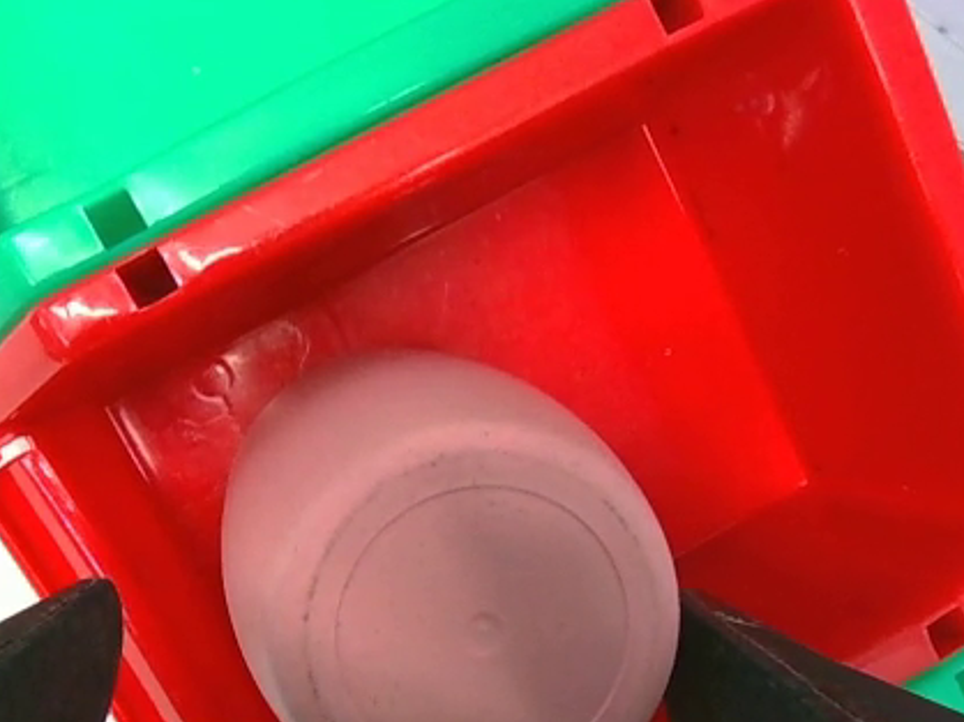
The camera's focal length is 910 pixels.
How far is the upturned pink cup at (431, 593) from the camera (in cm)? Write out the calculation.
Physical size: about 5.4 cm
Opposite edges: (269, 702), (624, 465)
Apparent size = sqrt((624 - 269)^2 + (702 - 465)^2) = 427 px
Depth = focal length * physical size / apparent size = 910 * 5.4 / 427 = 11.5 cm
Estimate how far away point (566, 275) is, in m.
0.21
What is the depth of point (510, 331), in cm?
21.2
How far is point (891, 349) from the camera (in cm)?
17.3
